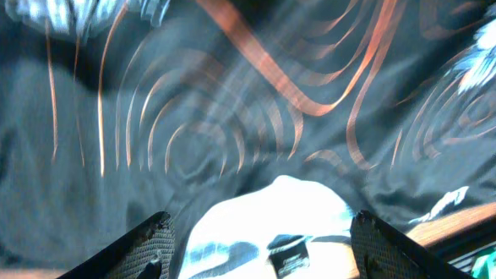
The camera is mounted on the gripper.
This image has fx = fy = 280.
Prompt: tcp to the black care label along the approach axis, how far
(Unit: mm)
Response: Approx. 86 millimetres.

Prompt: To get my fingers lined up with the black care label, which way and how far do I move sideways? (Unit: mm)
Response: Right 24 millimetres.

